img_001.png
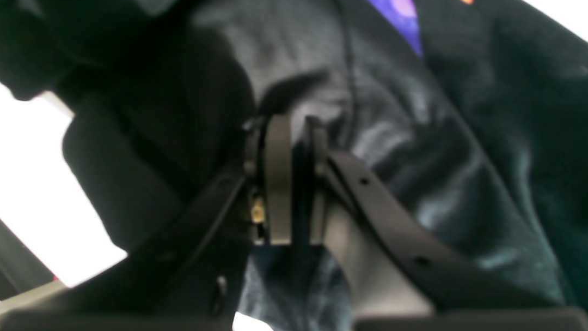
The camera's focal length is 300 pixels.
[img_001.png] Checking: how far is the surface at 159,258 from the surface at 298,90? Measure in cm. 7.8 cm.
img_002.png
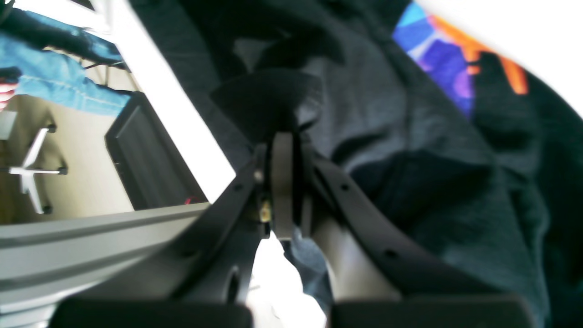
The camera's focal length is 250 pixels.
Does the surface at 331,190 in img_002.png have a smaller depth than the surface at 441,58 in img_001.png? Yes.
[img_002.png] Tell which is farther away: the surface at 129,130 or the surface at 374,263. The surface at 129,130.
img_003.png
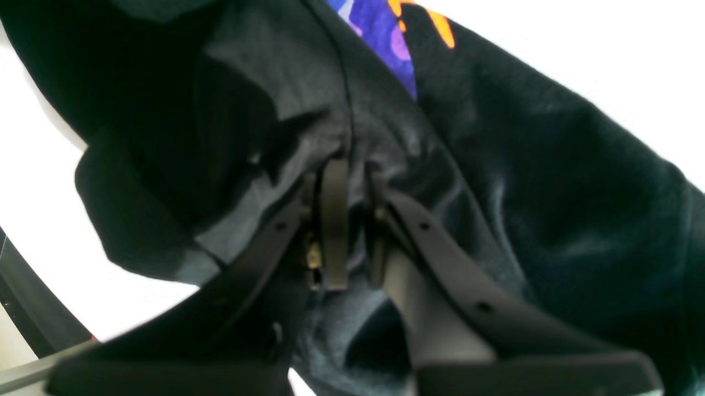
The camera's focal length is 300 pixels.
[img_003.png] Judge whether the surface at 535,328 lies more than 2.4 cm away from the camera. Yes.
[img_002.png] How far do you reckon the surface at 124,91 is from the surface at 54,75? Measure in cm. 28.1 cm.
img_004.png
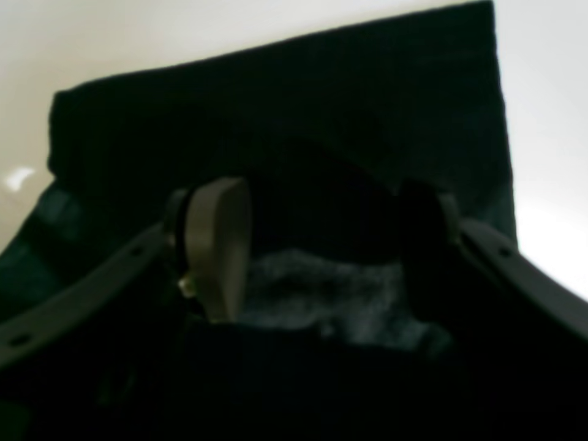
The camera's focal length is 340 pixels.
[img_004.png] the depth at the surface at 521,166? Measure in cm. 13.8 cm.
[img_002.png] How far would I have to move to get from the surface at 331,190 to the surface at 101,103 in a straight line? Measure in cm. 133.4 cm.
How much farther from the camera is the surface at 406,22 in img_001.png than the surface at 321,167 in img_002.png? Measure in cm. 2.6 cm.
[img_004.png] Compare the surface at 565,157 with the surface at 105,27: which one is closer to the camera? The surface at 565,157.
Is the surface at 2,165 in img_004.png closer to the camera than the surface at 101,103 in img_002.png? Yes.
